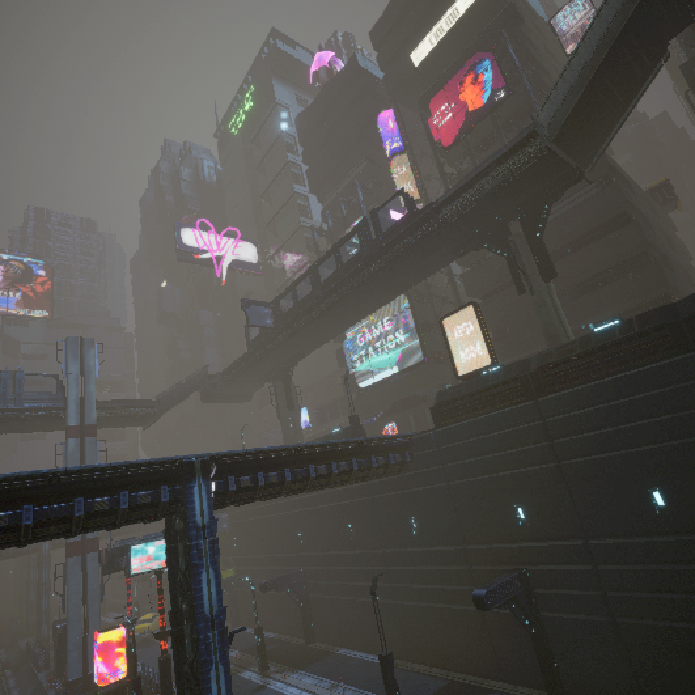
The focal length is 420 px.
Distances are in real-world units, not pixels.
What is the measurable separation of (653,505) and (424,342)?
75.7 feet

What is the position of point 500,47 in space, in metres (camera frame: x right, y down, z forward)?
(12.45, -24.47, 35.38)

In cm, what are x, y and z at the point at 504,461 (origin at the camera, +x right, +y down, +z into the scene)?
(743, 542, 2002)

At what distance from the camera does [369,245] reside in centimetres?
2883

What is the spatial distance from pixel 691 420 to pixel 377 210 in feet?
67.8

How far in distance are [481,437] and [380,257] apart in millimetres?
13591

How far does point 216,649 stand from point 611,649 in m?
15.1

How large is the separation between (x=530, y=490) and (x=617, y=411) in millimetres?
5194

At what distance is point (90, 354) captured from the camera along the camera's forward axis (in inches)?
1442

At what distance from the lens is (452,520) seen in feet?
72.7

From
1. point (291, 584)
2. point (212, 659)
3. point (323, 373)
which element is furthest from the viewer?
point (323, 373)

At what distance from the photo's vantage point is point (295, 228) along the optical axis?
6271cm

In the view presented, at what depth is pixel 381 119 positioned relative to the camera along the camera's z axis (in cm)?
4574

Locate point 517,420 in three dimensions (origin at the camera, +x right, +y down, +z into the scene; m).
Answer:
(7.88, 3.43, 19.68)

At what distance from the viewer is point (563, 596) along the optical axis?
58.0 ft

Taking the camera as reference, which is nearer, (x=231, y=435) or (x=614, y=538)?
(x=614, y=538)

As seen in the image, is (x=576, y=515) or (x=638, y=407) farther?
(x=576, y=515)

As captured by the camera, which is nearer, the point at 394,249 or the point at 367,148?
the point at 394,249

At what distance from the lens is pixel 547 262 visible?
75.7 feet

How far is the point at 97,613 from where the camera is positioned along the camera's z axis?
30.1 meters

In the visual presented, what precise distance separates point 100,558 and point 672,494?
2909 cm

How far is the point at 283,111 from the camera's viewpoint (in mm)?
70390

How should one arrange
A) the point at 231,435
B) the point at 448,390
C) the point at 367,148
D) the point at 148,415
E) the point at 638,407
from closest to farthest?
1. the point at 638,407
2. the point at 448,390
3. the point at 148,415
4. the point at 367,148
5. the point at 231,435
